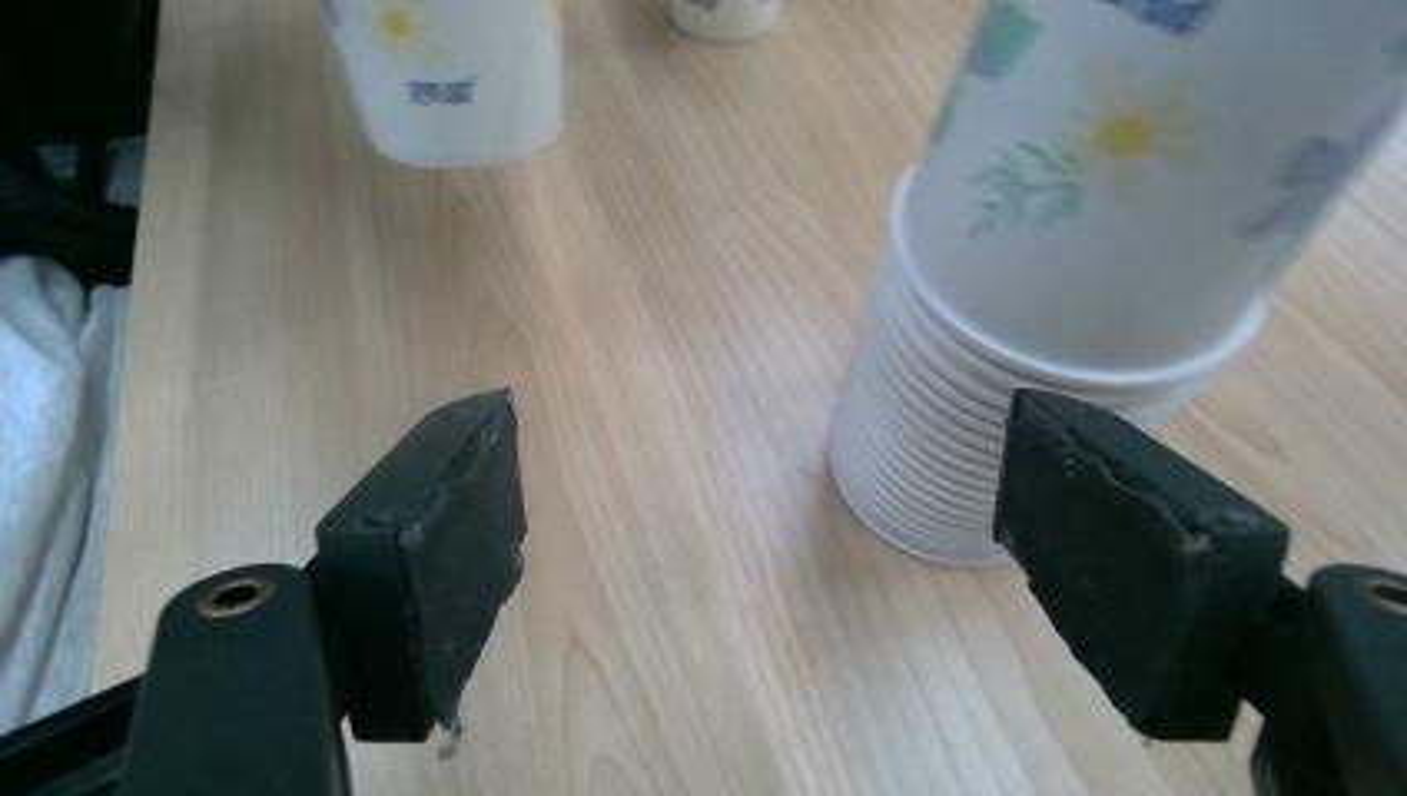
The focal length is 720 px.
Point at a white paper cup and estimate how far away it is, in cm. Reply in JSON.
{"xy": [452, 61], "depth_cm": 16.5}
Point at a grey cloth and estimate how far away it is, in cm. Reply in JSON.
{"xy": [61, 323], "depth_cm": 26.3}
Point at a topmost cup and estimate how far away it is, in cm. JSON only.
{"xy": [1159, 124], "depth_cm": 9.5}
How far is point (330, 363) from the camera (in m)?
0.249
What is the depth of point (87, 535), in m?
0.225
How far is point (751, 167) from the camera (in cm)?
30.0
